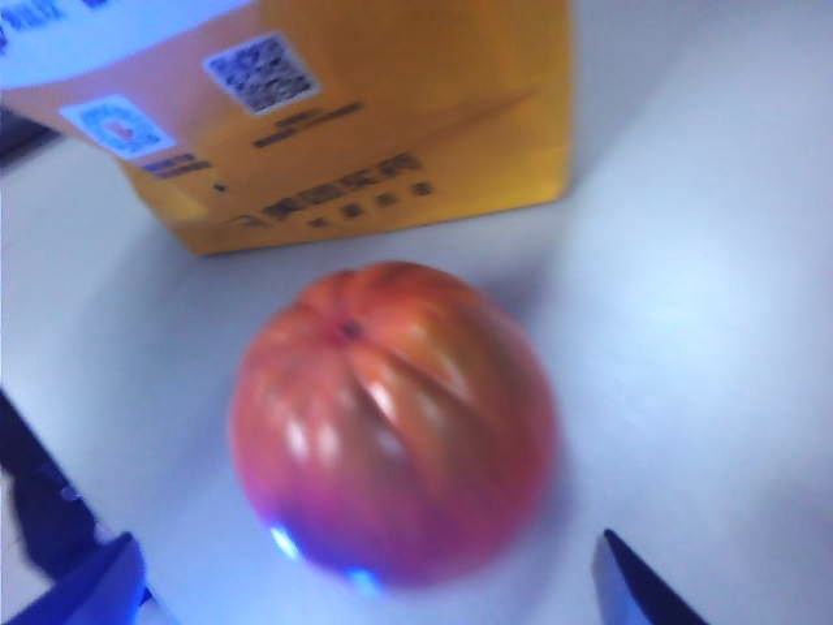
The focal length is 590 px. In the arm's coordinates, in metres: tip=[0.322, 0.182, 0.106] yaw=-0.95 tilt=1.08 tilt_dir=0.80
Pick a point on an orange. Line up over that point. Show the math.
Orange: at (392, 422)
Where the gripper would land: (419, 559)
Error right in the picture ~ 0.001 m
Error up in the picture ~ 0.022 m
Picture right, in the arm's axes = (cos(yaw), sin(yaw)) = (cos(-0.95), sin(-0.95)) = (0.582, -0.813)
Picture up, in the arm's axes = (-sin(yaw), cos(yaw)) = (0.813, 0.582)
Move = error right * picture right + error up * picture up = 0.001 * (0.582, -0.813) + 0.022 * (0.813, 0.582) = (0.018, 0.012) m
Target = tip + move = (0.322, 0.182) + (0.018, 0.012) = (0.340, 0.194) m
Distance to move = sqrt(0.018**2 + 0.012**2) = 0.022 m
Lined up to begin with (within 0.02 m)? 0.022 >= 0.02, so no
